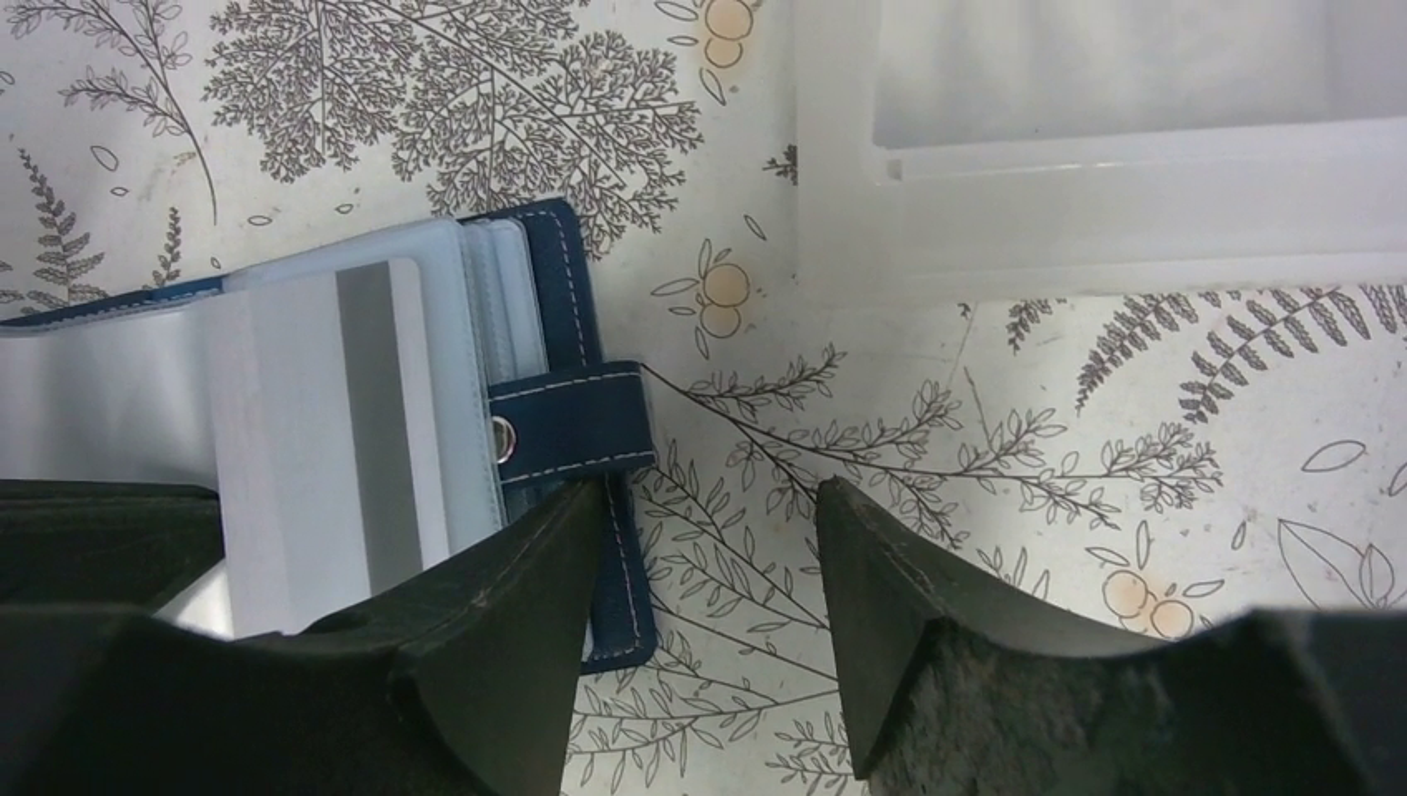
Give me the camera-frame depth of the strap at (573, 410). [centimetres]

Approximately 14.2 cm

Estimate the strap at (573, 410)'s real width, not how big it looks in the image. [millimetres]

Approximately 28 mm

